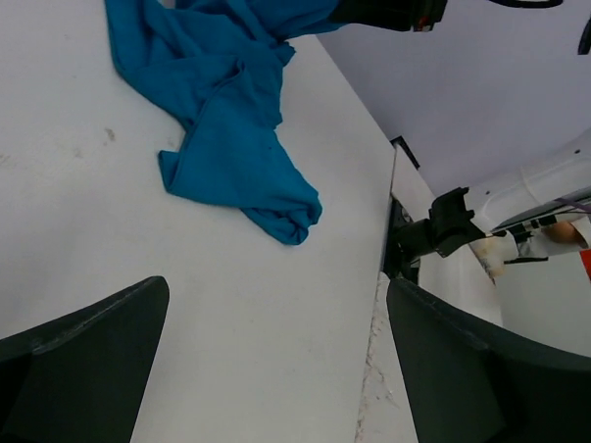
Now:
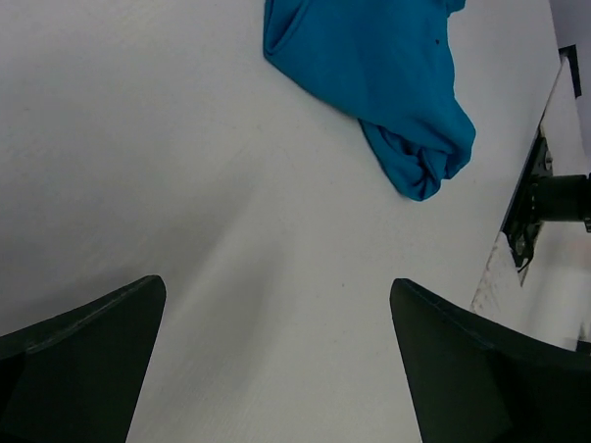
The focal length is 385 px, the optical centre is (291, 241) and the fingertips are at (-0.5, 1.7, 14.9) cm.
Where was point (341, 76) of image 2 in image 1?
[217, 186]
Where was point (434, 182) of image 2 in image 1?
[304, 230]
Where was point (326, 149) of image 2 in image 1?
[221, 229]
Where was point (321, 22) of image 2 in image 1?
[196, 162]
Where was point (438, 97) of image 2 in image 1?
[281, 178]
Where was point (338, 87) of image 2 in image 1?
[218, 192]
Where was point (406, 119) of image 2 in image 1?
[267, 198]
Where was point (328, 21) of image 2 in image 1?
[200, 160]
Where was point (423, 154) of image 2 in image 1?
[290, 215]
